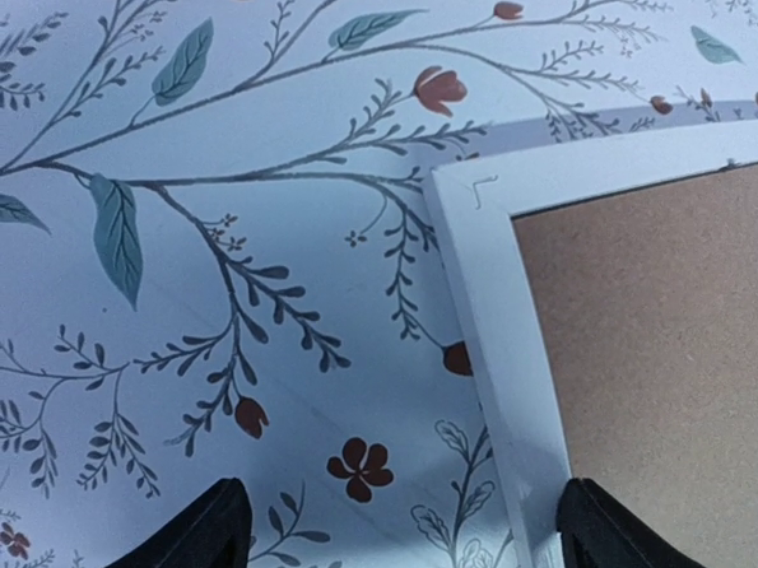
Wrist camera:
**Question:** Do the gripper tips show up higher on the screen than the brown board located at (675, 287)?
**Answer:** no

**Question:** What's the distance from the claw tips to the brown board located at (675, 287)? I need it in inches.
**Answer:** 3.7 in

